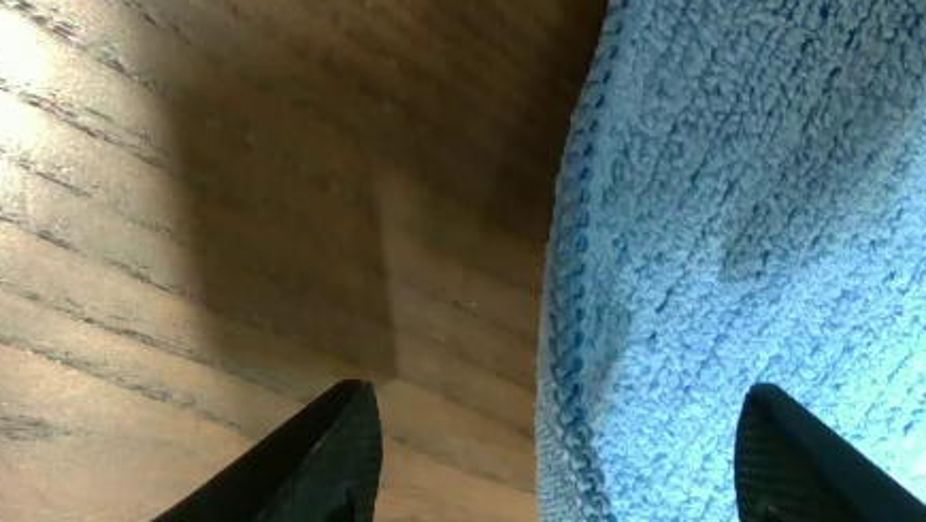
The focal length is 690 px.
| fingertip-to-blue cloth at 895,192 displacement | 2.3 inches right, 0.7 inches up, 1.3 inches forward. |
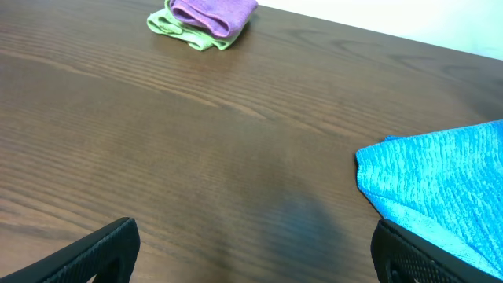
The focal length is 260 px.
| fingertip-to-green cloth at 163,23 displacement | 5.5 inches left, 2.5 inches up, 14.3 inches forward. |
